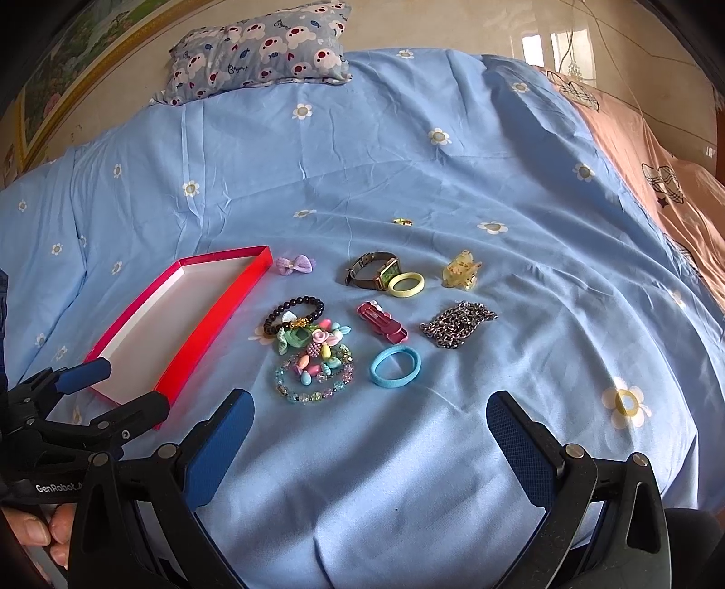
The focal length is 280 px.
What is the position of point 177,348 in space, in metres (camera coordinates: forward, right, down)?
(0.265, -0.220, 0.044)

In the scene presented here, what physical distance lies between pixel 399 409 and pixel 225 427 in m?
0.116

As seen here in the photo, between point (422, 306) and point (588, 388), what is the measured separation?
165 millimetres

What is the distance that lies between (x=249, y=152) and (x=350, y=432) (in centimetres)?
64.5

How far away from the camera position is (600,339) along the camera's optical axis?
0.177 metres

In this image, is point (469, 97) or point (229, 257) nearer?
point (229, 257)

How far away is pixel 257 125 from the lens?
522 millimetres

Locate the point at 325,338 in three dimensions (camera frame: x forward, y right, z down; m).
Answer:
(0.220, -0.034, 0.022)

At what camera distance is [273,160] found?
0.546 m

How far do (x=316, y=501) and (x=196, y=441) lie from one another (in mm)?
93

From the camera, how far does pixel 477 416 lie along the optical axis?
0.511 feet

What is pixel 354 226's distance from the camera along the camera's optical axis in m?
0.404

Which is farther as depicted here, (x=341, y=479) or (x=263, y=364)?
(x=263, y=364)

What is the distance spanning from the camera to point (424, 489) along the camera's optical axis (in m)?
0.130

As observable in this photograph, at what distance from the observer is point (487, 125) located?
500 mm

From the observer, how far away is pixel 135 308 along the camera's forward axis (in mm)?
323

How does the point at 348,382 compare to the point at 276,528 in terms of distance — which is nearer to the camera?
the point at 276,528

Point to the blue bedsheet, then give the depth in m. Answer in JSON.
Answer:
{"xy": [453, 181], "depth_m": 0.493}
